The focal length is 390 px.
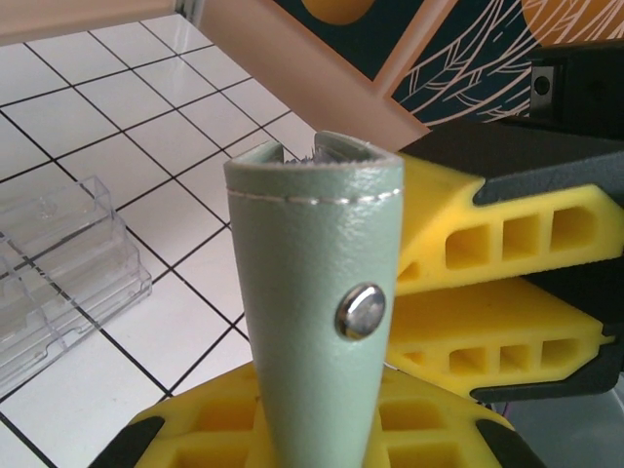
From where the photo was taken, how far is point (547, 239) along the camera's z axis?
8.6 centimetres

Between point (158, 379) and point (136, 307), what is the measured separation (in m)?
0.081

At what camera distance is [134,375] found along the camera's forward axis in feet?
1.246

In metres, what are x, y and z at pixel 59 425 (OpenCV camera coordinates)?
(-0.220, 0.166, 0.335)

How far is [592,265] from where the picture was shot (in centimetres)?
11.8

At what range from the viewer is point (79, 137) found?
501 mm

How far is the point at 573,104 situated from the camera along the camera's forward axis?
116 millimetres

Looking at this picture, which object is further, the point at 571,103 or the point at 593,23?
the point at 593,23

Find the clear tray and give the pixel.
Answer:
(58, 264)

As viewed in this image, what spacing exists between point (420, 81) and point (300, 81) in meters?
0.239

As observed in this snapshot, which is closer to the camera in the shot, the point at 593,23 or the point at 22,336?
the point at 22,336

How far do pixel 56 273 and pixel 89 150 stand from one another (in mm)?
180

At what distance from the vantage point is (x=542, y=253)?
0.087 m

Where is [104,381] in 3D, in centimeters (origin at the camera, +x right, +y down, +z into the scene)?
(-19.7, 14.0, 36.7)

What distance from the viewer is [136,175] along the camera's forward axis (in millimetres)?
508

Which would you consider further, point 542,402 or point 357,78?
point 357,78

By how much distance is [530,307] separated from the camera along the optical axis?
10.8 centimetres
